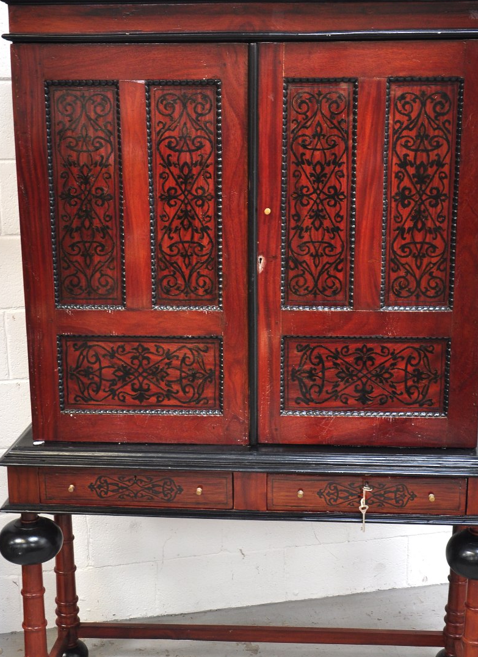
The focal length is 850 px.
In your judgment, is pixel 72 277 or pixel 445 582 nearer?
pixel 72 277

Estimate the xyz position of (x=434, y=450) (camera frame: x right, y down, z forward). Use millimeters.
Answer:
(543, 339, 2349)

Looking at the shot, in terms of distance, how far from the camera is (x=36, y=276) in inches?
92.7

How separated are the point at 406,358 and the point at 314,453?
1.20ft

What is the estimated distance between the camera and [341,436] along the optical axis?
2.38m

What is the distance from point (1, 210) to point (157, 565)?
1458mm

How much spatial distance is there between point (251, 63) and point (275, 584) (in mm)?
2081

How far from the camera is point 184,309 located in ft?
7.72

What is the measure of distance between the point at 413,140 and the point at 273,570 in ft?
6.19

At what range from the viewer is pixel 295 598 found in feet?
11.2

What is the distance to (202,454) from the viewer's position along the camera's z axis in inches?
93.5

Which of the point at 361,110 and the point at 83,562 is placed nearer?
the point at 361,110

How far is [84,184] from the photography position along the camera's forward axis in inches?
91.1

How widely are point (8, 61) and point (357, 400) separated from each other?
5.37ft

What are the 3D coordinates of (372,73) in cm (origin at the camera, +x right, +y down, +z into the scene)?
(34, -65, 220)

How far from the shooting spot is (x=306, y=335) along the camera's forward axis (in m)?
2.33

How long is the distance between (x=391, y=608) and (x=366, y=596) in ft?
0.44

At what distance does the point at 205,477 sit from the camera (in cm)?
240

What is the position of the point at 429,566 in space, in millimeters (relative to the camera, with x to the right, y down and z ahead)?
(779, 973, 3454)

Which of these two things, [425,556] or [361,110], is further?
[425,556]

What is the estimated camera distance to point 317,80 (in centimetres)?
221
